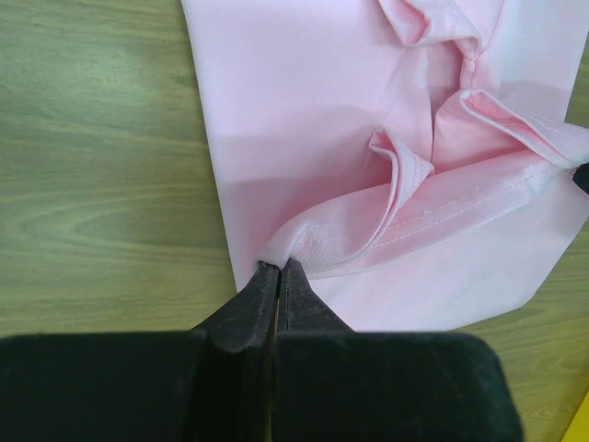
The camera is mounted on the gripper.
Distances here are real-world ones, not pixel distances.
Operator: Measure how far the spot at <479, 278> and the spot at <45, 296> are from each other.
Robot: The actual distance between the spot at <479, 278> and the spot at <45, 296> is close to 10.8 inches.
Operator: Measure how much further back the spot at <479, 278> is relative to the spot at <45, 296>.
Robot: Along the optical axis, the spot at <479, 278> lies beyond the spot at <45, 296> by 2.9 inches.
Operator: Please tell me the depth of the spot at <53, 62> as seen from the camera.
Robot: Measured from the camera, the spot at <53, 62> is 5.9 inches away.
